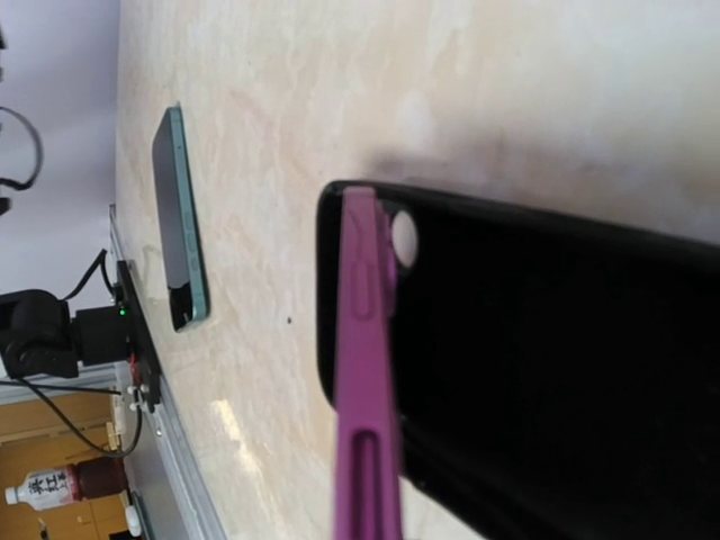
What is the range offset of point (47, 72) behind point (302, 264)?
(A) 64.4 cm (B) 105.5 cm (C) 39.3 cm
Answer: (C)
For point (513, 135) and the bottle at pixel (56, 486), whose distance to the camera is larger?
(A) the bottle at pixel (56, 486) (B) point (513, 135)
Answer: (A)
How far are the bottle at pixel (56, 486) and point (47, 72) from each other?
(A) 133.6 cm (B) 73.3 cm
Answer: (B)
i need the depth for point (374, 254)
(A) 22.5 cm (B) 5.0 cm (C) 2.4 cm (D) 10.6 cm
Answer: (D)
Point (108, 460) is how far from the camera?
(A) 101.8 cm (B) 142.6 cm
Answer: (A)
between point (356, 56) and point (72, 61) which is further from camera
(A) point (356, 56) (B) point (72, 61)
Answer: (B)
